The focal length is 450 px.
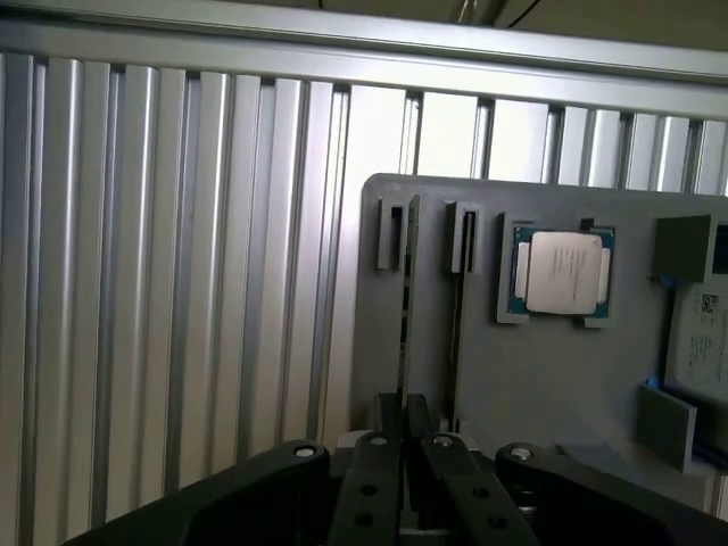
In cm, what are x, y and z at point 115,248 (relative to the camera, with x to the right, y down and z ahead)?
(-13.6, -1.6, 24.4)

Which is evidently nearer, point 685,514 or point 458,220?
point 685,514

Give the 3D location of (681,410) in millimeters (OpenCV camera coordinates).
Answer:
(154, 64, 214)

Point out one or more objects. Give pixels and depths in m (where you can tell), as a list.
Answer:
- grey holder plate (535, 377): 0.244 m
- ram (404, 298)
- processor chip (560, 272): 0.228 m

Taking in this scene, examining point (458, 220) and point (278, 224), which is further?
point (278, 224)

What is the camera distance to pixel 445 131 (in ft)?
0.80

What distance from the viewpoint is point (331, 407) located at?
0.25 m

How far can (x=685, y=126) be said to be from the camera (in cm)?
24.8

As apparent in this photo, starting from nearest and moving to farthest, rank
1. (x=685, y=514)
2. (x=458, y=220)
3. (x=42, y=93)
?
(x=685, y=514)
(x=458, y=220)
(x=42, y=93)

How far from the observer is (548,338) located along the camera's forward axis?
9.58 inches

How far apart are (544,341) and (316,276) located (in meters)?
0.13

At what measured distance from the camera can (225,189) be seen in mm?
244

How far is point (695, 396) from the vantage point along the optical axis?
0.22 meters

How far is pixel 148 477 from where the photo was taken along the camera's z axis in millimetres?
249

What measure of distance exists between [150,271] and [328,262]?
9.7 centimetres

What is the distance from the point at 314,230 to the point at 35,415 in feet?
0.61

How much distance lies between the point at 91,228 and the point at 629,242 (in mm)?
293

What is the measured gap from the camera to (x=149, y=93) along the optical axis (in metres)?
0.24
